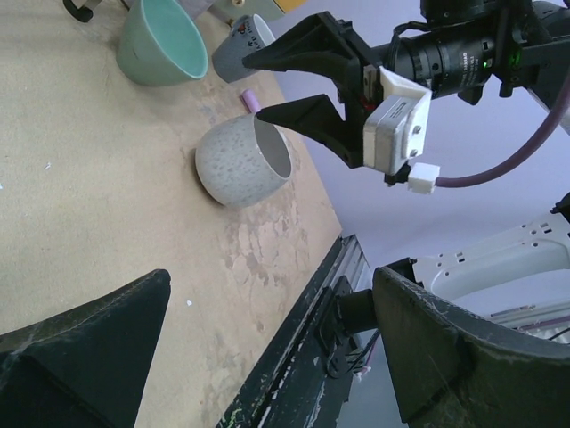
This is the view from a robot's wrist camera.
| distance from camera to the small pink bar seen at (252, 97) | 57 centimetres |
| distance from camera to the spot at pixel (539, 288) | 72 centimetres |
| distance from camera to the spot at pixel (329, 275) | 63 centimetres |
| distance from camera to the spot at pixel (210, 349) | 31 centimetres |
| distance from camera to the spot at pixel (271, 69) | 30 centimetres |
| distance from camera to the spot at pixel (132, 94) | 34 centimetres |
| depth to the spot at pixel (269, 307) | 42 centimetres |
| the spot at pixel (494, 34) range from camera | 28 centimetres |
